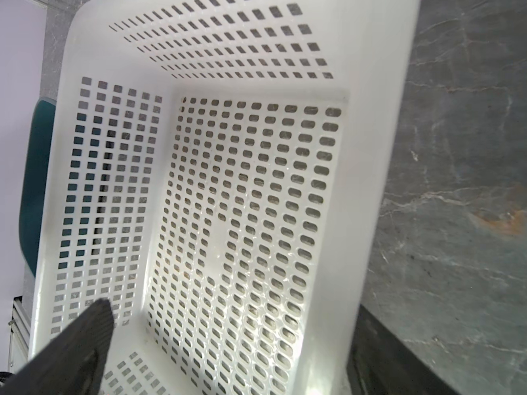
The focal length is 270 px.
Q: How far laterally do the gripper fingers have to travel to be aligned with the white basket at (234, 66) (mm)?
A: right by 10 mm
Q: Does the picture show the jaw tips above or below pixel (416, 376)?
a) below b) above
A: b) above
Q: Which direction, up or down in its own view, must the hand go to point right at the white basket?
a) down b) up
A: b) up
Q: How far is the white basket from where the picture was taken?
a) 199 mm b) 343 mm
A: a) 199 mm
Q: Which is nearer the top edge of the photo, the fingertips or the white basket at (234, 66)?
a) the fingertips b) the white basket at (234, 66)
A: b) the white basket at (234, 66)
